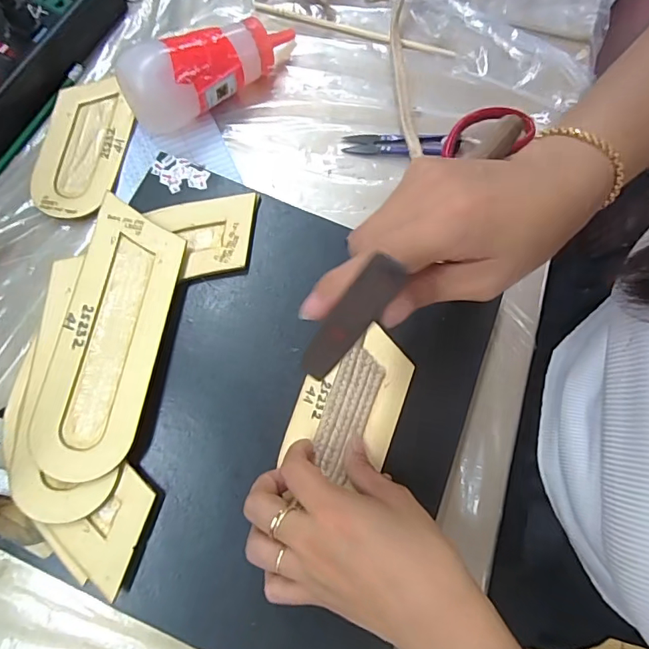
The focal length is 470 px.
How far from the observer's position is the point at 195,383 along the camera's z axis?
1.108ft

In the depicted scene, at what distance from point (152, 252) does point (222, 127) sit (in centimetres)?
14.7

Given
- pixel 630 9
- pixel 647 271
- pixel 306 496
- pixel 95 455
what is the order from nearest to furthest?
pixel 647 271
pixel 306 496
pixel 95 455
pixel 630 9

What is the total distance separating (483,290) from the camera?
0.742 ft

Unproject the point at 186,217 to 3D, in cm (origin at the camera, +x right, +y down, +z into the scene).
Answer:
(-10.6, -8.2, 36.0)

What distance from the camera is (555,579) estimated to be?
0.34 metres

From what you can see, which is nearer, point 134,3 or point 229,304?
point 229,304

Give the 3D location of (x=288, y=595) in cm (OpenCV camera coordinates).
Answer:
(-2.0, 15.3, 26.5)

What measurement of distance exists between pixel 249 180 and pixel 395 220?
0.22 meters

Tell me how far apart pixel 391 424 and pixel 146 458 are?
171 mm

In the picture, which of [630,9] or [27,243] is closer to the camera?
[27,243]

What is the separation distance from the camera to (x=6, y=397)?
0.33 metres

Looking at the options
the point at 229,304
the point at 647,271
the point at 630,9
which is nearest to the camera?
the point at 647,271

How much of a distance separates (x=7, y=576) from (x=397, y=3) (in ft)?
1.85

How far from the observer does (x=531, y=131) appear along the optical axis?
1.303 feet

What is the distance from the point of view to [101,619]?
1.016ft

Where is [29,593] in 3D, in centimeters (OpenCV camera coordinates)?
(-19.6, 18.0, 31.2)

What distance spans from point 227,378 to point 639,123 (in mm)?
312

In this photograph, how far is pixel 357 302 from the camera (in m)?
0.19

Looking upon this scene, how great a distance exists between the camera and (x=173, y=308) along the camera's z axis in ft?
1.13

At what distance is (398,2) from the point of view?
44.1cm

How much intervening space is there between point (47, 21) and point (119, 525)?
410 millimetres

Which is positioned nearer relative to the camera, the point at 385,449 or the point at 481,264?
the point at 481,264
